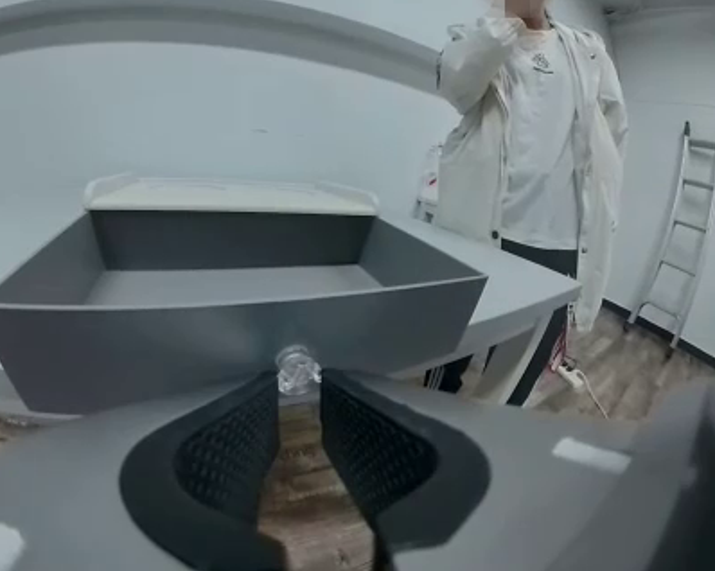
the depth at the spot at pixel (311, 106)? 1.023 m.
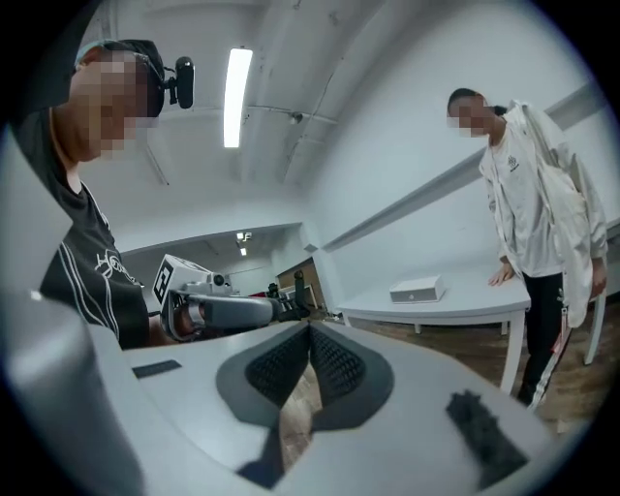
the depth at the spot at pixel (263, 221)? 2.642 m.
